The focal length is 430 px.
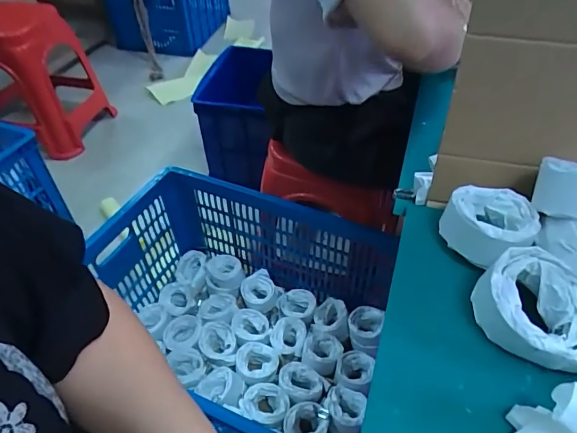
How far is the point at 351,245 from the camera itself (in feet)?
3.257

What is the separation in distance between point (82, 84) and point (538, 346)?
2419 mm

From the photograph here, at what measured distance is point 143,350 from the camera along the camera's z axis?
12.68 inches

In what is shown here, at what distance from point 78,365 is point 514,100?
459 mm

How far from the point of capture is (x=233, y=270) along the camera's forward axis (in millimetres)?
1200

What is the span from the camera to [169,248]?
1.241m

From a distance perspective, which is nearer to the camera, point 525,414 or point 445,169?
point 525,414

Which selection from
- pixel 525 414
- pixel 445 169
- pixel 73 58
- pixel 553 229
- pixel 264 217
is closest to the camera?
pixel 525 414

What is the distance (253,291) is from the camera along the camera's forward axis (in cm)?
119.8

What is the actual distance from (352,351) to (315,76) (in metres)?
0.649

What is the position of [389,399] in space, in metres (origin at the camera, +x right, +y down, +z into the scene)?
(0.088, 0.158, 0.364)

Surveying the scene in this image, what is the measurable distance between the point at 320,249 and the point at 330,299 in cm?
17.9

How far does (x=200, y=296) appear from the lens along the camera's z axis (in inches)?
47.83

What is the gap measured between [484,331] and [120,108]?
2540 mm

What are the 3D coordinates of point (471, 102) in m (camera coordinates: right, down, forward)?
(0.192, -0.119, 0.435)

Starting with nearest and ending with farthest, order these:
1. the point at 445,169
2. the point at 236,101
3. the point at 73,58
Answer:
the point at 445,169, the point at 236,101, the point at 73,58

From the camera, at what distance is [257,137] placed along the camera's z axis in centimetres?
147.3

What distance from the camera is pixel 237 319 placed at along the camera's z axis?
1.129m

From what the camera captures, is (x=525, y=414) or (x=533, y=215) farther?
(x=533, y=215)

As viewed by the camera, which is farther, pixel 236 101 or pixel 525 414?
pixel 236 101

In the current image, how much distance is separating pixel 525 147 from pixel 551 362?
234 mm

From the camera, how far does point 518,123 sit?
17.64 inches

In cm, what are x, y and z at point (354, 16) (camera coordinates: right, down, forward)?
(9.2, -27.4, 58.3)
